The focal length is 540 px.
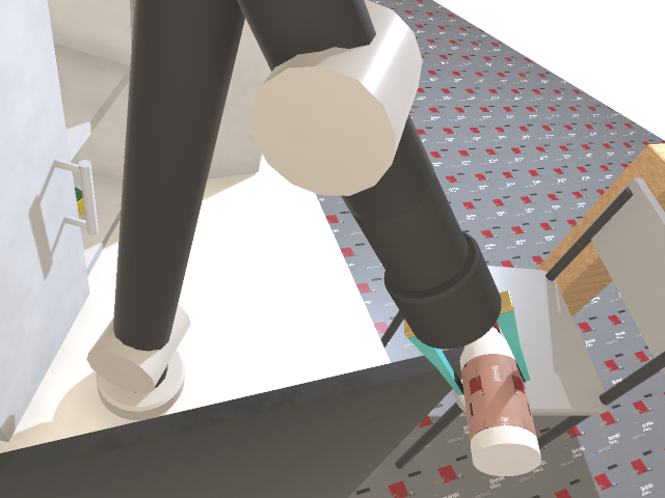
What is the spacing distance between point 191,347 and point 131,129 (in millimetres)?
444

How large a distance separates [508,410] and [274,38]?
33.4 cm

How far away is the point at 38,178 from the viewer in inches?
19.85

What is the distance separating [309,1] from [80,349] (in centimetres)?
59.5

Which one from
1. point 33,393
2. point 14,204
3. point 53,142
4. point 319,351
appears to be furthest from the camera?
point 319,351

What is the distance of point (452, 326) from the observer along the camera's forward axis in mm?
381

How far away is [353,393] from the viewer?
56.4cm

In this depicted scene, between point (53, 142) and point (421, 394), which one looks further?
point (421, 394)

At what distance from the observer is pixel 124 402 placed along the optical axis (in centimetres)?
63.2

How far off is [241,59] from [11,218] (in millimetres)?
424

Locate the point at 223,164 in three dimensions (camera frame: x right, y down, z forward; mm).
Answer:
(-189, -147, 931)

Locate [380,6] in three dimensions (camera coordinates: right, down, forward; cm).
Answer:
(2.8, -14.1, 31.1)

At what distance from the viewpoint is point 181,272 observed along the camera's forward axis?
1.585 feet

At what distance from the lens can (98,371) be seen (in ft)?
1.958

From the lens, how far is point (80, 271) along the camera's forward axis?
2.245ft

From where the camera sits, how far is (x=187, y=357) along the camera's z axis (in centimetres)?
72.5

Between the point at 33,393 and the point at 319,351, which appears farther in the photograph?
the point at 319,351

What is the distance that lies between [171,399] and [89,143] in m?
0.419

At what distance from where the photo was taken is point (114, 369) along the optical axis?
58.1 cm

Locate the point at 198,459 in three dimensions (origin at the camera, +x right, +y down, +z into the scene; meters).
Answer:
(-0.139, 0.219, 0.559)

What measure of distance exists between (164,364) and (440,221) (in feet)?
1.264

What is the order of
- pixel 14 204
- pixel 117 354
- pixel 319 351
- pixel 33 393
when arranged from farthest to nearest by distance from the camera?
pixel 319 351 > pixel 33 393 > pixel 117 354 > pixel 14 204

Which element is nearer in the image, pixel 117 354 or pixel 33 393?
pixel 117 354
